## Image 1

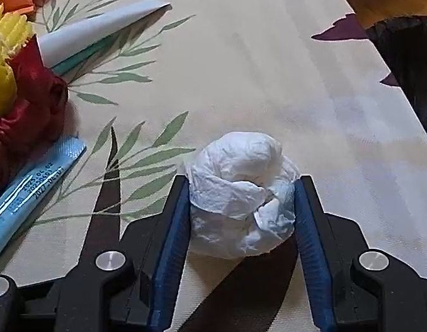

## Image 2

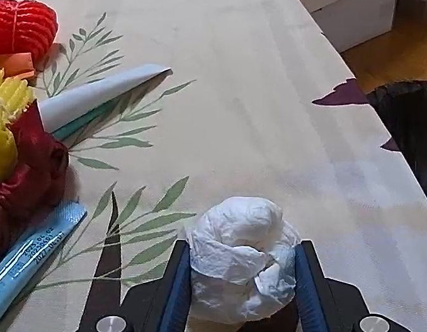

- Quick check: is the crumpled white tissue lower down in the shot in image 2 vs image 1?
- yes
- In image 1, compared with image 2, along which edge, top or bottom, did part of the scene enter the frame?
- bottom
